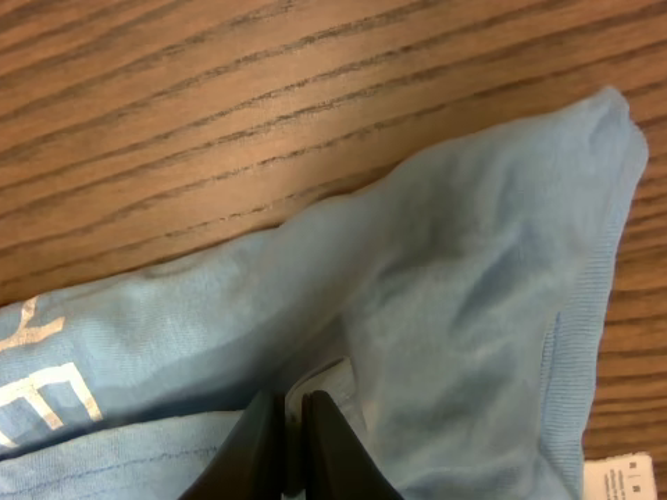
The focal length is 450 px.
The distance between the lens and the point at (x=250, y=318) is 5 in.
Between the point at (x=286, y=292) and the point at (x=556, y=329), the object deeper in the scene is the point at (x=556, y=329).
The point at (x=432, y=382) is at a depth of 5 in.
The z-distance from the camera to the point at (x=254, y=138) is 5 in.
The Euclidean distance from the point at (x=286, y=292) to the point at (x=556, y=329) measures 3 in.
